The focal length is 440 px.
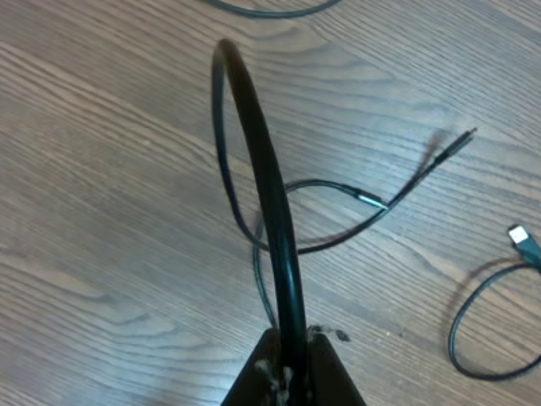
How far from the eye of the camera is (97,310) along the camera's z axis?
15.93 inches

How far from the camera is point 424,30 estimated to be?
364mm

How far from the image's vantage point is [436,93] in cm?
36.8

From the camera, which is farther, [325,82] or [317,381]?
[325,82]

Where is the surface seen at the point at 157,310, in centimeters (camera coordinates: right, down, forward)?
(-10.1, 9.7, 40.2)

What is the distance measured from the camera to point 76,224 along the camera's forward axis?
0.397 m

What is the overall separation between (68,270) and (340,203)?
0.817 ft

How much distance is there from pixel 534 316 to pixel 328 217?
212 mm

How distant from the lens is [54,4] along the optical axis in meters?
0.378

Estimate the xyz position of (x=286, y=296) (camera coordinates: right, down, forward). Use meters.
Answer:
(0.003, 0.019, 0.088)

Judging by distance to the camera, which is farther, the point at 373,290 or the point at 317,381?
the point at 373,290

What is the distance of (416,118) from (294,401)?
33.3 centimetres

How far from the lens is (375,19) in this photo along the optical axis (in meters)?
0.365

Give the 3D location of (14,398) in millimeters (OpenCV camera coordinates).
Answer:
(-234, 179, 418)

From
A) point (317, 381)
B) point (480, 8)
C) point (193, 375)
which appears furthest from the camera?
point (193, 375)

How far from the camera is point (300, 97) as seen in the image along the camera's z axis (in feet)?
1.231

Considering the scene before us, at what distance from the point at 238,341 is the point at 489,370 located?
0.766ft

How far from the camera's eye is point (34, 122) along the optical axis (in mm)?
389

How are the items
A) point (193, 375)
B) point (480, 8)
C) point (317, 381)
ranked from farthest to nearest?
point (193, 375), point (480, 8), point (317, 381)

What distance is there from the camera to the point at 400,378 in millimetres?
397

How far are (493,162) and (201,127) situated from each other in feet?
0.842

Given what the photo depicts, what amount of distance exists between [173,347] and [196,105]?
21.7cm
